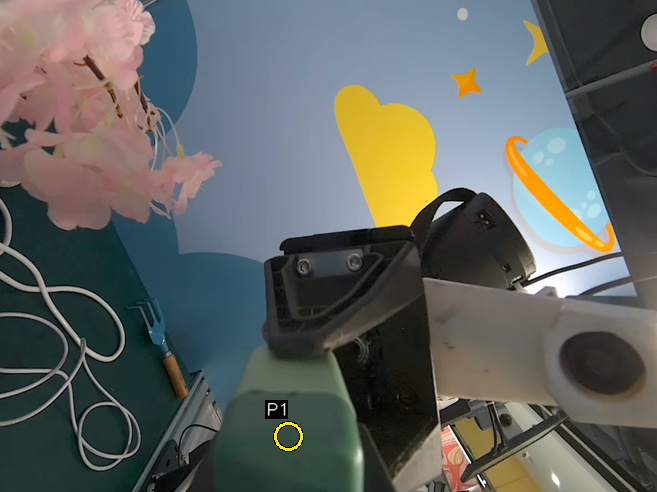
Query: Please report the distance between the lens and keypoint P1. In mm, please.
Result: 78
